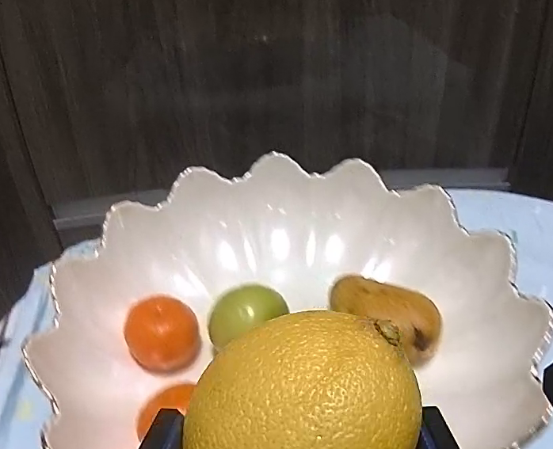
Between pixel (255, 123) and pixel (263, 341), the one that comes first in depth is pixel (263, 341).
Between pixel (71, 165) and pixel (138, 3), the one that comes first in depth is pixel (138, 3).
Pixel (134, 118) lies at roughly 0.503 m from the camera.
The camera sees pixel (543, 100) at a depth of 0.523 m.
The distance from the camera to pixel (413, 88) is 0.512 m.
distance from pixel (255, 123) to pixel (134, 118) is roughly 0.131 m
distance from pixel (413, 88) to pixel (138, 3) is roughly 0.303 m
